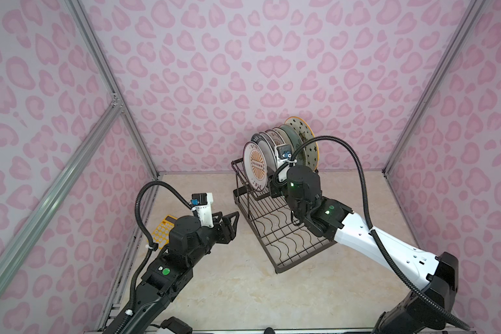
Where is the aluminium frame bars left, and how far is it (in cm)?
(14, 251), 53.2 cm
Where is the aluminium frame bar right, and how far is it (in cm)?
(477, 4), 71.9 cm
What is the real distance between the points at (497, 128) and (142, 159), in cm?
132.8
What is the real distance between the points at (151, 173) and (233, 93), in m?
0.599
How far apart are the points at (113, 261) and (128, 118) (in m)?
0.575
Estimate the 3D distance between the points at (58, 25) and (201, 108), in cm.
47.5
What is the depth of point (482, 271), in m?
0.757
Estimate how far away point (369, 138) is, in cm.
111.9
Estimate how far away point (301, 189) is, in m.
0.523
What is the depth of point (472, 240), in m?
0.789
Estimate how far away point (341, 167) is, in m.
1.257
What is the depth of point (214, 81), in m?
0.927
